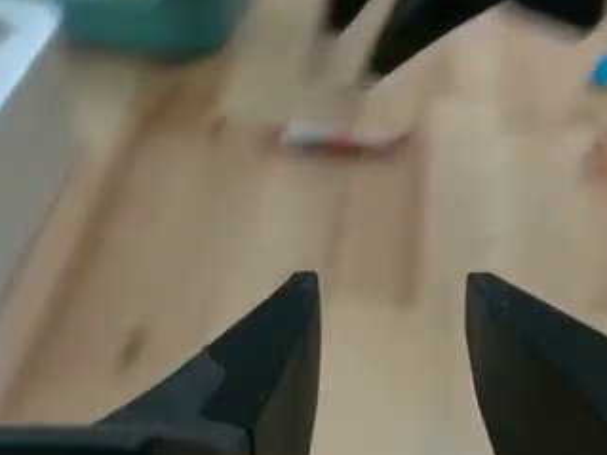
1. Which object has the greater depth, the spot at pixel column 453, row 96 or the spot at pixel column 375, row 339?
the spot at pixel column 453, row 96
2. Quick check: how far is the spot at pixel column 292, row 396 from the spot at pixel column 453, row 96? Spell it out.
thirty-five centimetres
3. Figure out whether the spot at pixel column 413, row 46 or the spot at pixel column 134, row 206 is nearer the camera.
the spot at pixel column 413, row 46
4. Ranking the spot at pixel column 292, row 396 and the spot at pixel column 255, row 195 by distance from the camera, which comes out farther?
the spot at pixel column 255, row 195
5. Please report the distance between the lens and the spot at pixel column 425, row 313. Spell it out.
thirty centimetres
